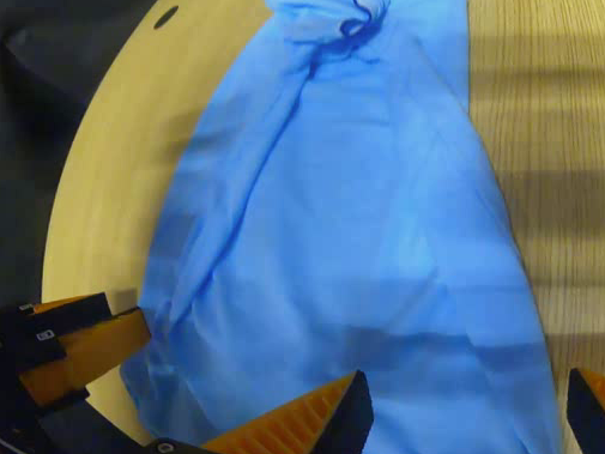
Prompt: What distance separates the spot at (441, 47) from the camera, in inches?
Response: 8.0 in

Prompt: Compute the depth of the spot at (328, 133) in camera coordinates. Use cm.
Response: 23.0 cm

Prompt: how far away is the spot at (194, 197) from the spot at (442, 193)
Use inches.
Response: 7.4 in

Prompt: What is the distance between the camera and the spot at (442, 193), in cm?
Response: 17.5 cm

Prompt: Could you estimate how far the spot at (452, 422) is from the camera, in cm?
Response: 14.4 cm

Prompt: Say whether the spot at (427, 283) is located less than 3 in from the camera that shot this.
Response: no

